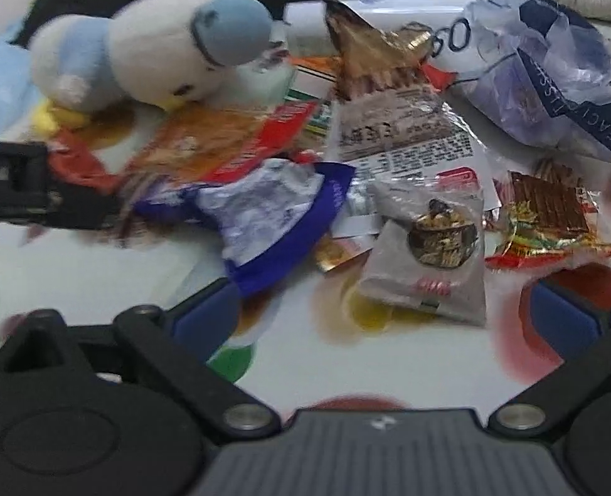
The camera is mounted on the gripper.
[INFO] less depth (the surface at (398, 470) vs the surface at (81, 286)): surface at (398, 470)
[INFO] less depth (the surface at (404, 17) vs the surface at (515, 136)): surface at (515, 136)
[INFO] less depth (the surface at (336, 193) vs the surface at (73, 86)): surface at (336, 193)
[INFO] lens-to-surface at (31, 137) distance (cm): 44
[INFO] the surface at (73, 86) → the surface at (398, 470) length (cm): 42
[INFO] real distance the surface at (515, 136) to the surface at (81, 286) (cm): 34
